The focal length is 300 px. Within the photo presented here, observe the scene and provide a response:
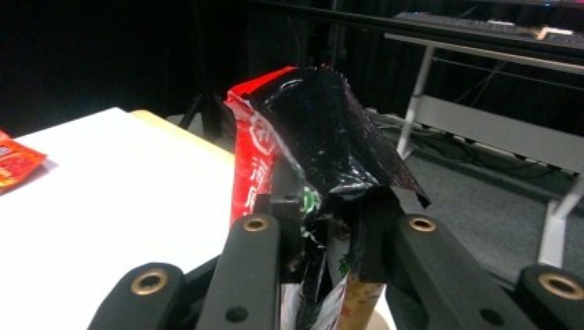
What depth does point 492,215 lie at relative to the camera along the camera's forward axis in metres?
1.39

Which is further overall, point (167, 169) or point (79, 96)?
point (79, 96)

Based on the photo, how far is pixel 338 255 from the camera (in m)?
0.09

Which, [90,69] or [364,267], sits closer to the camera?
[364,267]

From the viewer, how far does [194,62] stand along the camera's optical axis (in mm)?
1586

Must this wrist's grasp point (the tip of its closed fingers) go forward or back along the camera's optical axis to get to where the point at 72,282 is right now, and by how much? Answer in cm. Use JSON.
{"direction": "forward", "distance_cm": 21.7}

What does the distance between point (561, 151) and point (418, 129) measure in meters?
0.83

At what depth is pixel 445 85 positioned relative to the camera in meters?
1.65

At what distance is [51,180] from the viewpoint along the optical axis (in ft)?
1.53

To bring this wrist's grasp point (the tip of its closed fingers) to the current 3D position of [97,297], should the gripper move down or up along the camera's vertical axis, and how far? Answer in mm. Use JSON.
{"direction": "down", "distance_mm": 133}

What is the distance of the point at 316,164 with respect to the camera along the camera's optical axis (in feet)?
0.28

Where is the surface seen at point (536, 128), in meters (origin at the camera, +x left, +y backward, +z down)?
(-1.065, -1.284, -0.161)

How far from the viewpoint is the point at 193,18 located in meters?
1.45

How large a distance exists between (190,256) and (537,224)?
1.61 metres

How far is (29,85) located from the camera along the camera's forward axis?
106.6cm

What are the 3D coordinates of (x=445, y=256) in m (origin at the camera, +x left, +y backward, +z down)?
(-0.032, -0.061, 0.019)

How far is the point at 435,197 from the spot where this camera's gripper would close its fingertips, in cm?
154.7

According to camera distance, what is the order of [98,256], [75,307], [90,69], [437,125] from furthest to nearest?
[437,125], [90,69], [98,256], [75,307]

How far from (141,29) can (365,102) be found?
1.54 meters

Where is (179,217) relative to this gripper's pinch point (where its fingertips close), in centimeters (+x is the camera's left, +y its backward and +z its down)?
(16.5, -30.6, 6.5)

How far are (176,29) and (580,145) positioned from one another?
1859 mm

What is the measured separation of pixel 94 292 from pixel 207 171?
23.8 cm

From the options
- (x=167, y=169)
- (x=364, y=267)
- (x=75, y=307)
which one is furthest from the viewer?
(x=167, y=169)

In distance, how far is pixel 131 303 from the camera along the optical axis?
5.3 centimetres

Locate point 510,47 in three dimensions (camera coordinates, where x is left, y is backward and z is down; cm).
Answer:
(-58.3, -78.6, -31.4)

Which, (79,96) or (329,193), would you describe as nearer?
(329,193)

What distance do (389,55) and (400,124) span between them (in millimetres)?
467
